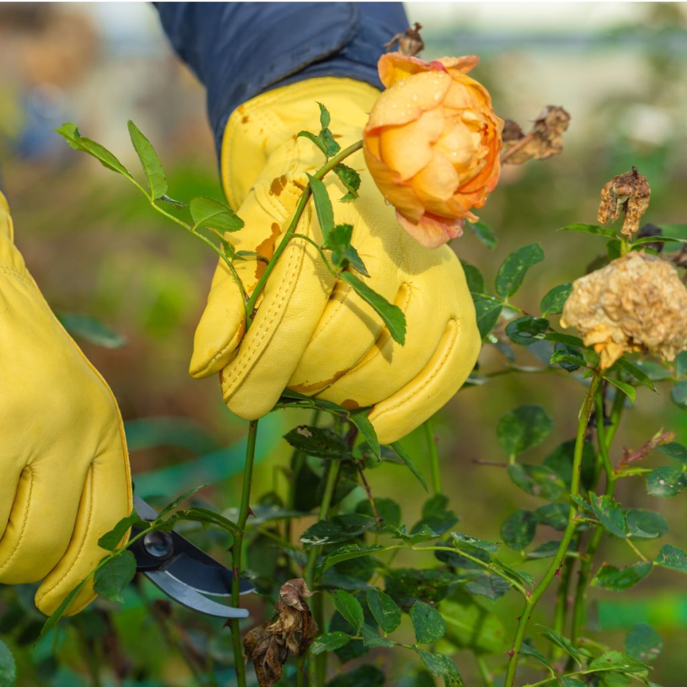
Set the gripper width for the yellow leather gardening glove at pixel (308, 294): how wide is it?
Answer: The breadth of the yellow leather gardening glove at pixel (308, 294) is about 0.115 m.
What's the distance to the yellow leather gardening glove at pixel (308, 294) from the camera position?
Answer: From the viewpoint of this photo, the yellow leather gardening glove at pixel (308, 294) is 0.538 m away.
